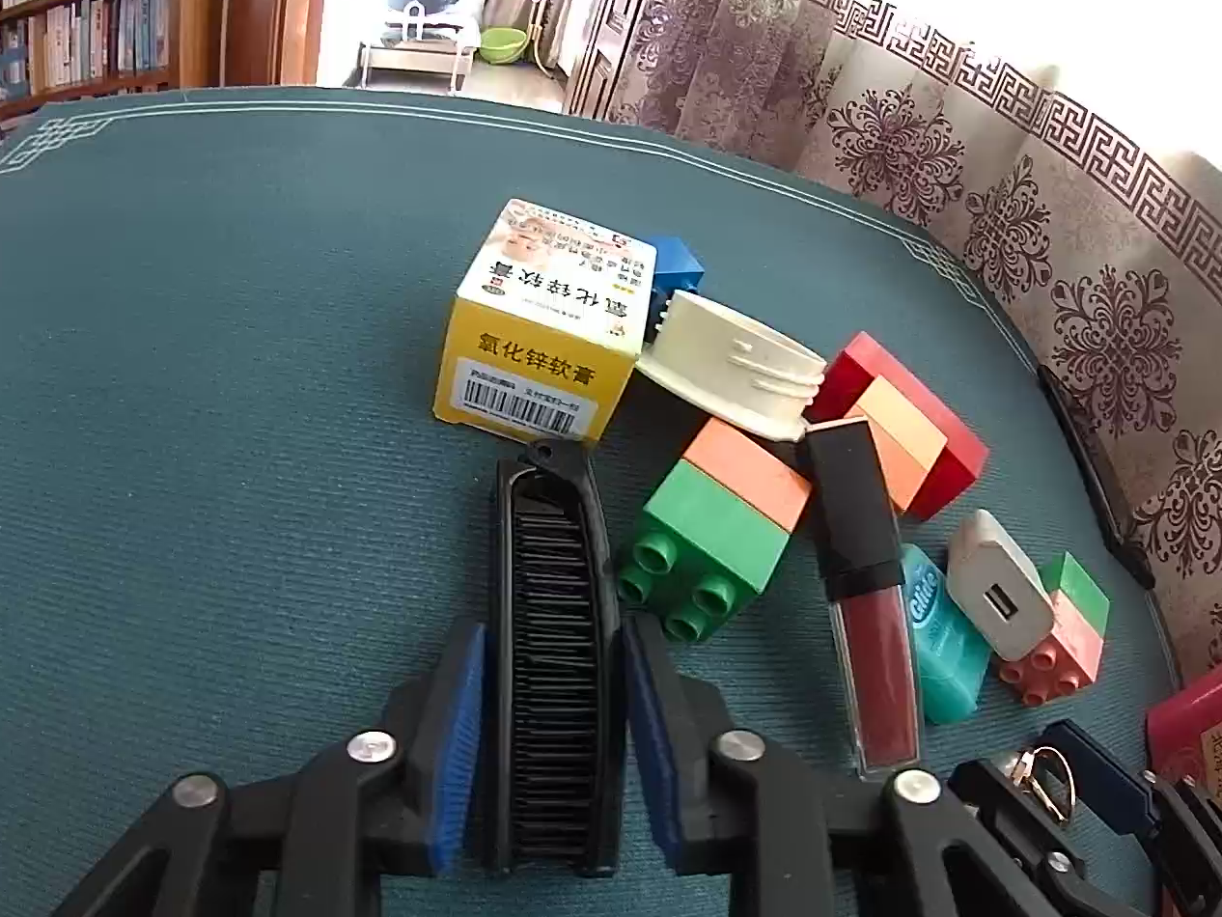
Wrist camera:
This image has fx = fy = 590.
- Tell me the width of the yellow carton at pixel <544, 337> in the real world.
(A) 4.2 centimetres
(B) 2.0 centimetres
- (A) 4.2 centimetres
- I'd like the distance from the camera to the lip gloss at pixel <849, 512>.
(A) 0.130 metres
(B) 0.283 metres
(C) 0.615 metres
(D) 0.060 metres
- (A) 0.130 metres
